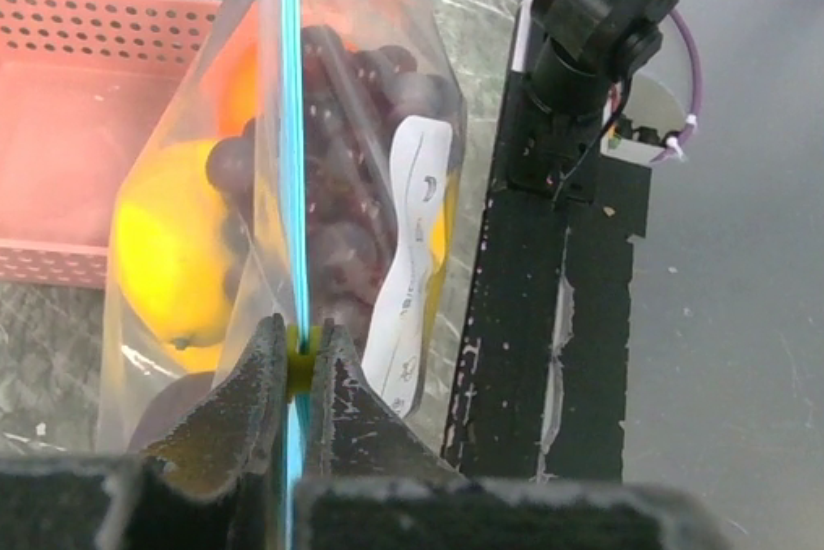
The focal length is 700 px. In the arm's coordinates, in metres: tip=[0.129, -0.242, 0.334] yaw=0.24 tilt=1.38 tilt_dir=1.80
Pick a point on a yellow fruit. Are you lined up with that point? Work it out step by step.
Yellow fruit: at (172, 257)
Spot straight below the gripper: (305, 525)
Gap right in the image ≈ -0.050 m
Gap up in the image ≈ 0.062 m
Image right, in the arm's axes = (cos(yaw), sin(yaw)) = (cos(0.24), sin(0.24)) = (0.971, 0.238)
Image up, in the arm's axes = (-sin(yaw), cos(yaw)) = (-0.238, 0.971)
Move = gap right · image right + gap up · image up = -0.050 · (0.971, 0.238) + 0.062 · (-0.238, 0.971) = (-0.063, 0.048) m
Goal = tip + move = (0.129, -0.242) + (-0.063, 0.048) = (0.066, -0.194) m
Distance to move = √((-0.063)² + 0.048²) = 0.079 m
Lined up (within 0.02 m)? 0.079 ≥ 0.02, so no
